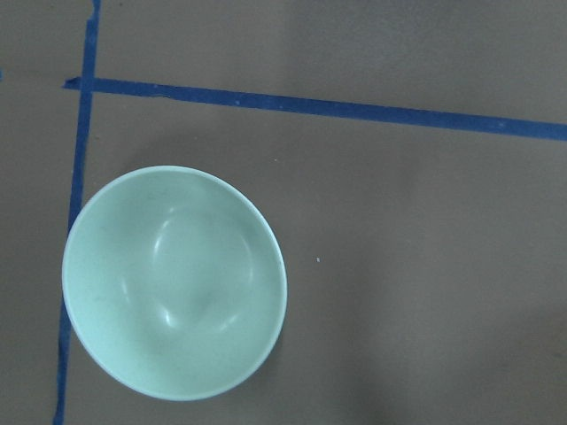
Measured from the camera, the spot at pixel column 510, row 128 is 25.5 centimeters away.
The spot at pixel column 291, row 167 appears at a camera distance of 27.7 centimeters.
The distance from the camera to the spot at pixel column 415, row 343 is 27.2 centimeters.
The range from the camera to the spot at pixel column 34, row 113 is 30.4 centimeters.
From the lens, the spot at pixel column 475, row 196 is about 26.1 centimeters away.
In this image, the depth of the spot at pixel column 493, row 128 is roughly 25.6 centimeters.
